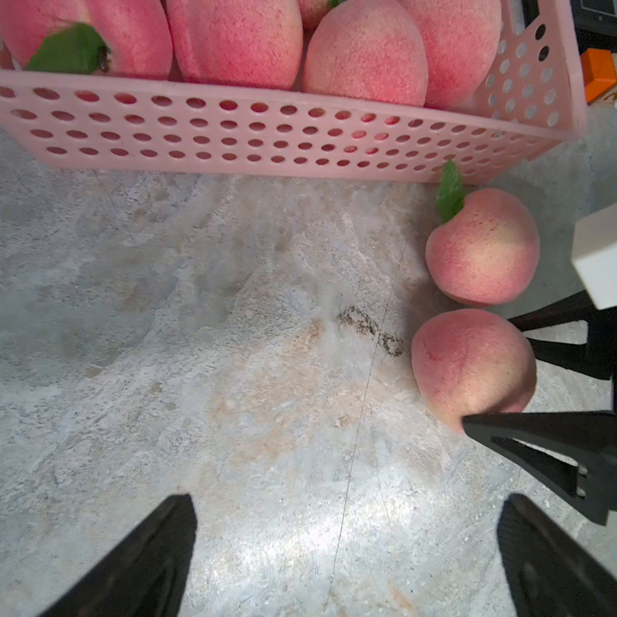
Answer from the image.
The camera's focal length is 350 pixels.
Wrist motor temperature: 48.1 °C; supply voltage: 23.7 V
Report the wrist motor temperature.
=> The wrist motor temperature is 48.1 °C.
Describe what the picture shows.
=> A pink perforated basket of peaches sits on a mottled grey surface, with two more peaches outside it, one of them between the black jaws of a gripper at the right, while the dark fingers of another gripper show at the bottom.
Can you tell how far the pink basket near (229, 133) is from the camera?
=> 7.1 inches
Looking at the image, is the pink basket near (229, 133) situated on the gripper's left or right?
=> Left
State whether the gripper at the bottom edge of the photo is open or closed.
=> The gripper at the bottom edge is open.
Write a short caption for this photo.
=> Peaches and robot grippers
